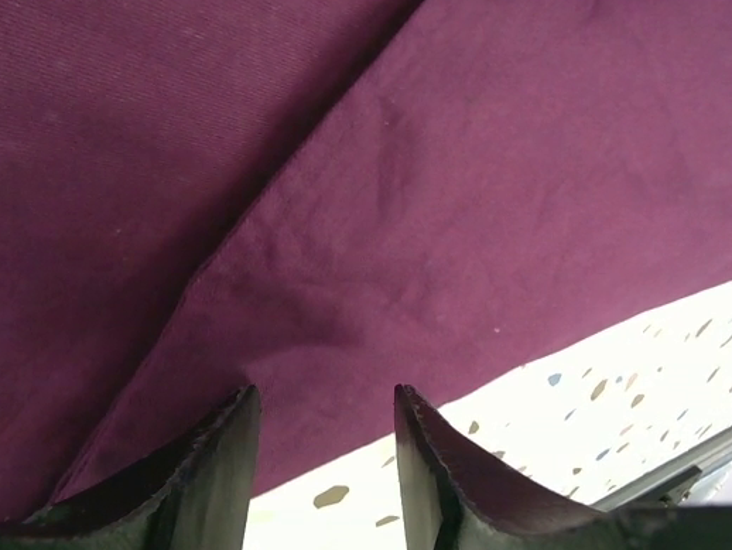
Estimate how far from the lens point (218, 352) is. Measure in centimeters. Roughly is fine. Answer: 15 cm.
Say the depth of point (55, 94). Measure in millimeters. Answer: 103 mm.
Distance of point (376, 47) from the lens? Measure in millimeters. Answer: 134 mm.
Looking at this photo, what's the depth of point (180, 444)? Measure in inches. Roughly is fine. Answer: 4 in.
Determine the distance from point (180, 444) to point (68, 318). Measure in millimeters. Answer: 50 mm.
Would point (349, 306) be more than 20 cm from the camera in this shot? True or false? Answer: False.
